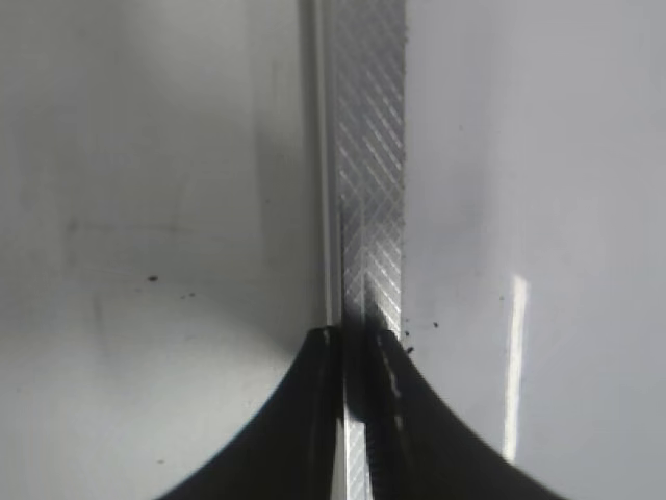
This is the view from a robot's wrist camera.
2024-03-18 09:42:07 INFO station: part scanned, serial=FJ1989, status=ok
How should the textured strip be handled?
Gently, without bending it.

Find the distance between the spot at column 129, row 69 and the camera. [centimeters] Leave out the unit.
9.7

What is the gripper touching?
It appears to be at a textured grey metallic strip, though a firm grip isn't clear.

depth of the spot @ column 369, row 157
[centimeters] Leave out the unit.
10.3

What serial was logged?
The logged serial is FJ1989.

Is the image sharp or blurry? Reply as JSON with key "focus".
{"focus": "blurry"}

